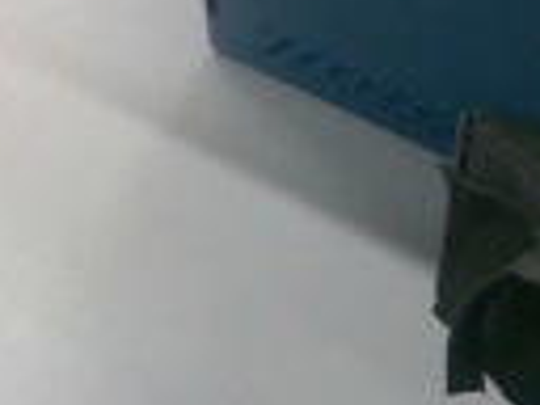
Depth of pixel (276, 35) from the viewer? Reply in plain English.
Maybe 0.188 m.

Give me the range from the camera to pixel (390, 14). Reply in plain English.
Depth: 0.163 m.

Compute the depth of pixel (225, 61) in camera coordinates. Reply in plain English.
It's roughly 0.207 m from the lens.

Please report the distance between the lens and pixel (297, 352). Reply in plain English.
Pixel (297, 352) sits about 0.181 m away.

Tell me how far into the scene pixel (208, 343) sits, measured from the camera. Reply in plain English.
It's 0.182 m away.

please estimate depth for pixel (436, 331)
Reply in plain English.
0.183 m from the camera.

